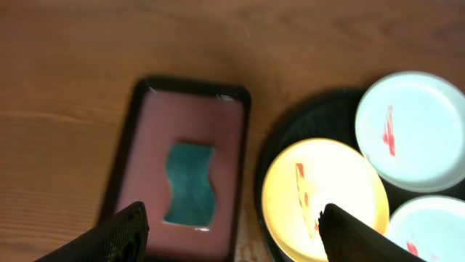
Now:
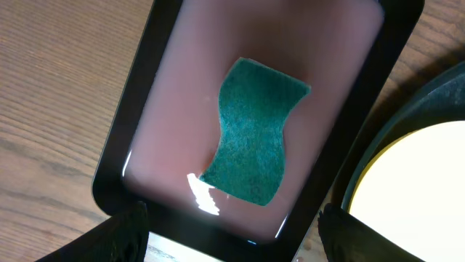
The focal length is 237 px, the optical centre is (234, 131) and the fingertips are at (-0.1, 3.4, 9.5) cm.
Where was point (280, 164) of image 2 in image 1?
[210, 196]
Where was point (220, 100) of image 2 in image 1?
[166, 169]
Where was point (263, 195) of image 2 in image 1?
[204, 219]
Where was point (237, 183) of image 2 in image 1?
[186, 216]
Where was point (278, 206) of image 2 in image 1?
[221, 225]
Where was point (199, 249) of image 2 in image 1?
out of view
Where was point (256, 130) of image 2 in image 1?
[190, 179]
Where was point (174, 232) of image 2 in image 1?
out of view
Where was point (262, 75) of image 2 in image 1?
[186, 148]
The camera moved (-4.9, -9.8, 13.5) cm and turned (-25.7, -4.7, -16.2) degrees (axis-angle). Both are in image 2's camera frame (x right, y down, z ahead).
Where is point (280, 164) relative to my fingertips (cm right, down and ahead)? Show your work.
In image 1: (210, 196)
Lens distortion: small
Without the rotation = (210, 196) rotated by (25.7, 4.7, 16.2) degrees = (228, 83)
Disparity in y = 83 - 164 = -81 px
Pixels from centre = 83 - 131 = -48 px
Depth = (focal length · move down - pixels from centre · move ahead) / disparity = (237 · (-9.8) - (-48) · 13.5) / (-81) = (-2322.6 - (-648)) / (-81) = -1674.6 / (-81) = 20.7 cm
Right of the camera = (x - centre x) · depth / focal length = (280 - 234) · 20.7 / 237 = 4.0 cm
Down from the camera = (y - centre y) · depth / focal length = (164 - 131) · 20.7 / 237 = 2.9 cm
From the fingertips = (right, down, depth) - fingertips = (4.0, 2.9, 20.7) - (-0.1, 3.4, 9.5) = (4.1, -0.5, 11.2) cm
Between the fingers? no
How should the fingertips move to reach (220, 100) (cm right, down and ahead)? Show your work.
In image 1: (166, 169)
Lens distortion: small
Without the rotation = (166, 169) rotated by (25.7, 4.7, 16.2) degrees = (191, 43)
Disparity in y = 43 - 100 = -57 px
Pixels from centre = 43 - 131 = -88 px
Depth = (focal length · move down - pixels from centre · move ahead) / disparity = (237 · (-9.8) - (-88) · 13.5) / (-57) = (-2322.6 - (-1188)) / (-57) = -1134.6 / (-57) = 19.9 cm
Right of the camera = (x - centre x) · depth / focal length = (220 - 234) · 19.9 / 237 = -1.2 cm
Down from the camera = (y - centre y) · depth / focal length = (100 - 131) · 19.9 / 237 = -2.6 cm
From the fingertips = (right, down, depth) - fingertips = (-1.2, -2.6, 19.9) - (-0.1, 3.4, 9.5) = (-1.1, -6.0, 10.4) cm
Between the fingers? no
